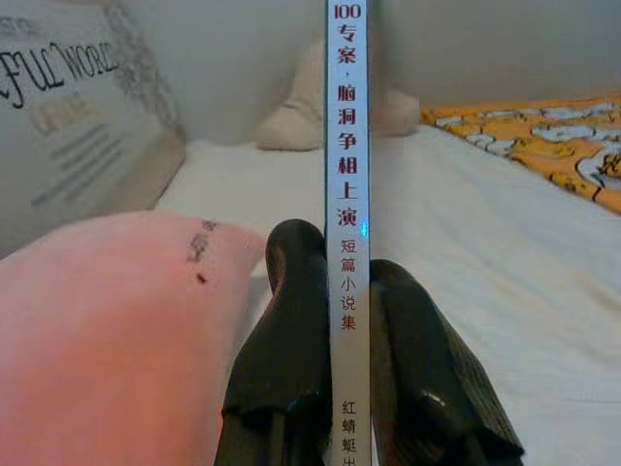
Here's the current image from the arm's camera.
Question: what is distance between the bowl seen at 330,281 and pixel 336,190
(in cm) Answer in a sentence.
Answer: I can't spot any bowl.

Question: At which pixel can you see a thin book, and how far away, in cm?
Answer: 348,146, 8.5 cm

